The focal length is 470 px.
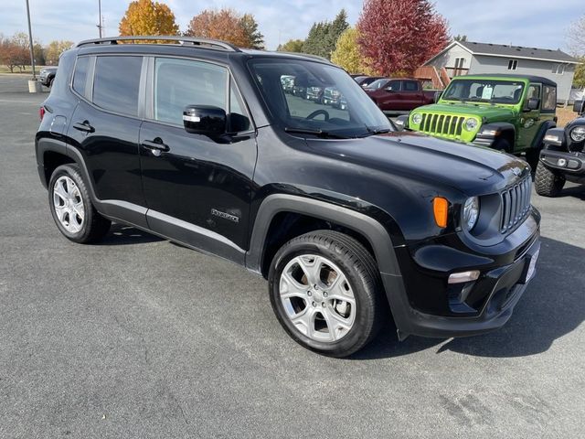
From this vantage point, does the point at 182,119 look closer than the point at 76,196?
Yes

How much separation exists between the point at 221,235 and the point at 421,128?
6.50 meters

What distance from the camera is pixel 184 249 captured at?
15.0 feet

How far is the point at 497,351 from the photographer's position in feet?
10.1

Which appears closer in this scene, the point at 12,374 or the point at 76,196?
the point at 12,374

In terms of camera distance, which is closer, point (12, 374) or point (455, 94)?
point (12, 374)

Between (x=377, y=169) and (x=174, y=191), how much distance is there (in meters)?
1.62

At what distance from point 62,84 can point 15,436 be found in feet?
10.9

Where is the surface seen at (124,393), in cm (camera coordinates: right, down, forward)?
(-91, 94, 253)

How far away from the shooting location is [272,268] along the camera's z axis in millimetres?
3047

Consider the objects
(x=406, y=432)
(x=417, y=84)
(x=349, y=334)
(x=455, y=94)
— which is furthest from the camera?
(x=417, y=84)

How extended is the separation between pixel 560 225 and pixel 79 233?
18.5 feet

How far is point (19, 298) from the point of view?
349cm

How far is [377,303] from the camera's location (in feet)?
8.78

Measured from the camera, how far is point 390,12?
34.0 meters

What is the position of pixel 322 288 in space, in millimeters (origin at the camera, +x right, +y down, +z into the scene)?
(184, 428, 2887)

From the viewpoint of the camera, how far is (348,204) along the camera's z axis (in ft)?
8.63

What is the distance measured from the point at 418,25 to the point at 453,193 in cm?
3650

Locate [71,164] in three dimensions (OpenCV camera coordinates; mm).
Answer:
(-2116, -530, 4465)

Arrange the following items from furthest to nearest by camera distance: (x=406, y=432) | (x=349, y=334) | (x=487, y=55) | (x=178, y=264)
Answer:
(x=487, y=55) → (x=178, y=264) → (x=349, y=334) → (x=406, y=432)

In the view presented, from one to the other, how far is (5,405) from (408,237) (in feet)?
7.44

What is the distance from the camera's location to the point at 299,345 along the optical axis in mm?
3074

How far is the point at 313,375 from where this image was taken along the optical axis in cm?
277
